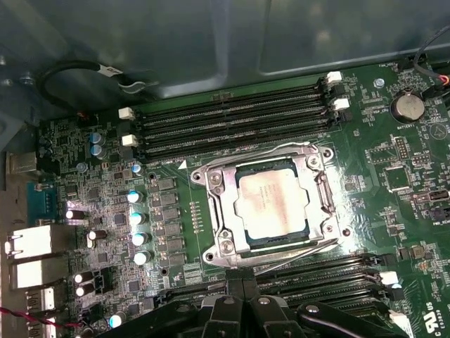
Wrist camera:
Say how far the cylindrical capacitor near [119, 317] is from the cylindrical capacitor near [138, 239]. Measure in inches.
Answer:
2.0 inches
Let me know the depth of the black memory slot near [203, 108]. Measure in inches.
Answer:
8.1 inches
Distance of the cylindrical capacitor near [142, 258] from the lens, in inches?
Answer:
7.2 inches
